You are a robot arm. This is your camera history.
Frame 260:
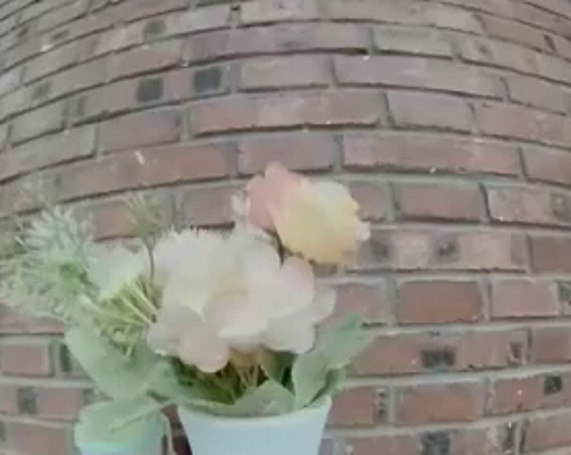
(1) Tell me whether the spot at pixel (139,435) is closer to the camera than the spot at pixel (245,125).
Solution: Yes.
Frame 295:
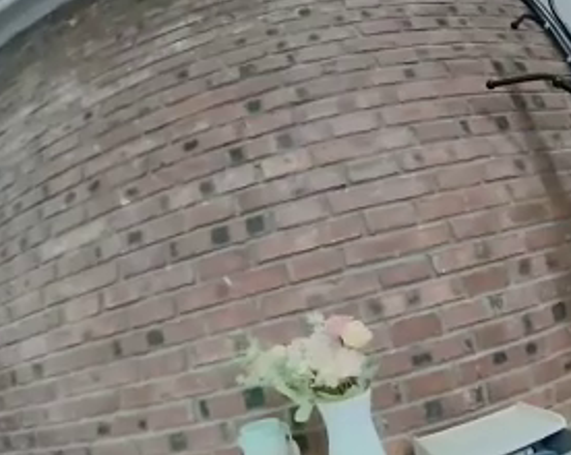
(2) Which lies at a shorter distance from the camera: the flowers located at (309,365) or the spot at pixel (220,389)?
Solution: The flowers located at (309,365).
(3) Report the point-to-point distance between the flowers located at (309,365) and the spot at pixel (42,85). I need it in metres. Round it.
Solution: 1.20 m.
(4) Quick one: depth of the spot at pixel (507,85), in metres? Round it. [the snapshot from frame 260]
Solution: 0.41 m.
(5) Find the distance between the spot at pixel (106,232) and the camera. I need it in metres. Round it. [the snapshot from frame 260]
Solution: 0.36 m.
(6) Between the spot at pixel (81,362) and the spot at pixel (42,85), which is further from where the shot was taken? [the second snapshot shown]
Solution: The spot at pixel (42,85).
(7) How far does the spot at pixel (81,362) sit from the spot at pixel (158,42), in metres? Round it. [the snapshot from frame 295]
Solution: 0.93 m.
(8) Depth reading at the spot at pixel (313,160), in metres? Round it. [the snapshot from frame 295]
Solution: 0.72 m.
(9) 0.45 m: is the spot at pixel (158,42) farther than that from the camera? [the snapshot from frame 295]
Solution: Yes.
